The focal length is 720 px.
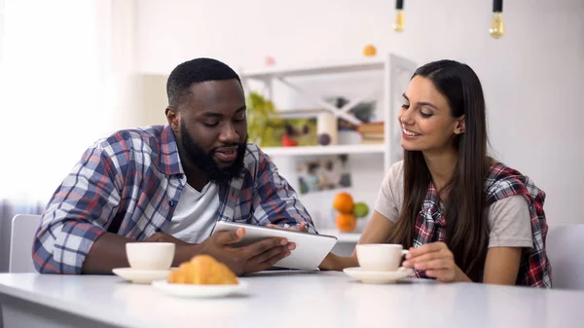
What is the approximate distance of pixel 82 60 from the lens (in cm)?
384

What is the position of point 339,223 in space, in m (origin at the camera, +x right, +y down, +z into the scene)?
(0.23, 0.29, 3.48)

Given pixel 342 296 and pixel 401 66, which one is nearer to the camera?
pixel 342 296

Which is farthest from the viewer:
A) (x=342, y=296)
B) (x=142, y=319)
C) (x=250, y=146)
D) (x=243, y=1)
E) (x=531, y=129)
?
(x=243, y=1)

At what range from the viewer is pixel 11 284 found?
121cm

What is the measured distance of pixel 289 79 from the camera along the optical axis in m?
3.90

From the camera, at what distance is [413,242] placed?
6.07ft

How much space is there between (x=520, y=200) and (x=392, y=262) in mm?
533

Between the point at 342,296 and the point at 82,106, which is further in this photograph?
the point at 82,106

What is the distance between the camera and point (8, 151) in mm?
3457

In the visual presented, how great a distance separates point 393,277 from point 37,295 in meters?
0.60

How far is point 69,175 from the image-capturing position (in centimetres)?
163

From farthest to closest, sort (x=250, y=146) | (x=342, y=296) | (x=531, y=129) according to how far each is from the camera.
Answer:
(x=531, y=129)
(x=250, y=146)
(x=342, y=296)

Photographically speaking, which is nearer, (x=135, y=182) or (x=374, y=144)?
(x=135, y=182)

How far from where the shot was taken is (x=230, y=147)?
182 cm

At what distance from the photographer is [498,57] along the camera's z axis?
11.1ft

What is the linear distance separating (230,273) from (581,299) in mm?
546

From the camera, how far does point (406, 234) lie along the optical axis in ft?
6.11

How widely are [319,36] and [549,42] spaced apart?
1.18 metres

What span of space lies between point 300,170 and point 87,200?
2325mm

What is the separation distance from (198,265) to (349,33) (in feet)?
9.53

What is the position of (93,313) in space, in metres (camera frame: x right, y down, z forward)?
(-0.26, 0.19, 0.92)

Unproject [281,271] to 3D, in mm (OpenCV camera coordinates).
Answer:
(-23, 243, 1627)
